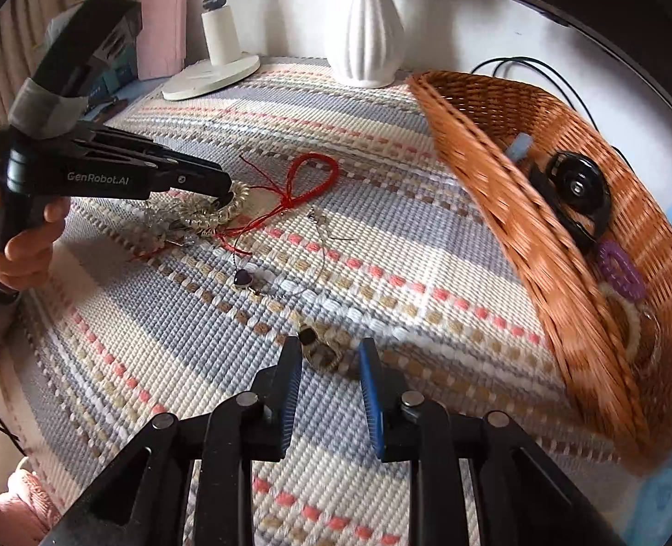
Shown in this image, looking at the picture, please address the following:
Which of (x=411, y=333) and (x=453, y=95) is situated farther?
(x=453, y=95)

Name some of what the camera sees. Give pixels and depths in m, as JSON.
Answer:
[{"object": "small brown earring", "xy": [321, 351], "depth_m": 0.134}, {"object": "wicker basket", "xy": [485, 151], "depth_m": 0.117}, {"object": "striped cloth", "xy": [379, 262], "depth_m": 0.160}]

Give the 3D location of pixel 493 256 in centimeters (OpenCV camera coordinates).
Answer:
(10.1, -1.1, 16.0)

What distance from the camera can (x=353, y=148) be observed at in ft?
0.709

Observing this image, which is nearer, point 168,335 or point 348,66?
point 168,335

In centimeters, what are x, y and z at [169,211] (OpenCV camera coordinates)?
(-12.6, -4.7, 18.4)

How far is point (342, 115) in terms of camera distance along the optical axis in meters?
0.246

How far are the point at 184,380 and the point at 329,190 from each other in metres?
0.151

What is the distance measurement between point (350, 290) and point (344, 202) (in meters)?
0.065

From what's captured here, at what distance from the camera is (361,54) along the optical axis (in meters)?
0.237

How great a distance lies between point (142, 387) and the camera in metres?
0.120

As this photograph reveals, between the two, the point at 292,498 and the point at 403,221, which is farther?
the point at 403,221

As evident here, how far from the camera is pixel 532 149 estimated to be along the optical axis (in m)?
0.208

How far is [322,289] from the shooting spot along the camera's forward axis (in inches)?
5.96

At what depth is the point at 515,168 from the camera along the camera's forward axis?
0.355 feet

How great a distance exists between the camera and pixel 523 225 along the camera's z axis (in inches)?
4.55

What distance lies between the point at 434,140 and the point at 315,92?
0.534ft

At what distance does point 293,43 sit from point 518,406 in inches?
20.85
